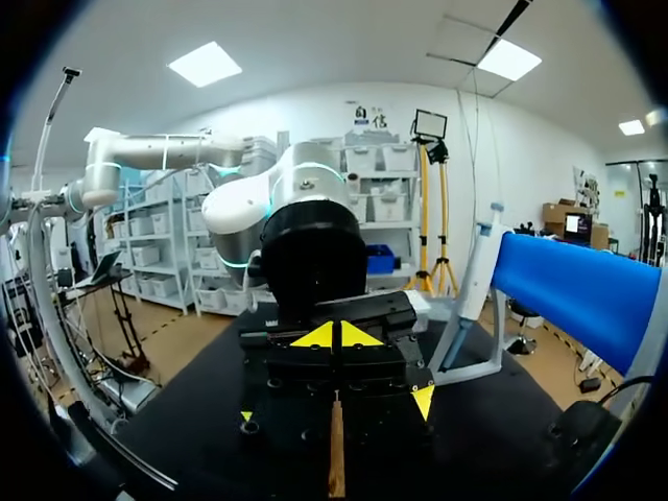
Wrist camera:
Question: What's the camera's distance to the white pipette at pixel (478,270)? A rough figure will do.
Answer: From the viewpoint of this photo, the white pipette at pixel (478,270) is 0.2 m away.

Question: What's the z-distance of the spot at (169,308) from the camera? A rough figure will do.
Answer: The distance from the camera to the spot at (169,308) comes out to 2.2 m.

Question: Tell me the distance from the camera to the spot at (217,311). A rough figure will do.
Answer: The spot at (217,311) is at a depth of 2.0 m.

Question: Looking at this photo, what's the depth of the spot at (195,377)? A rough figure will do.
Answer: The spot at (195,377) lies at roughly 0.3 m from the camera.

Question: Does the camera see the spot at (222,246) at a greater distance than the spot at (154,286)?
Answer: no

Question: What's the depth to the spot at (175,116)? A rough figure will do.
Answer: The spot at (175,116) is at a depth of 2.1 m.

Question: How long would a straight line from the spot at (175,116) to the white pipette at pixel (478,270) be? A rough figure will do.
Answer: The Euclidean distance from the spot at (175,116) to the white pipette at pixel (478,270) measures 3.7 m.

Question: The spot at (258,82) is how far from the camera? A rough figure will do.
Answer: The spot at (258,82) has a depth from the camera of 1.9 m.

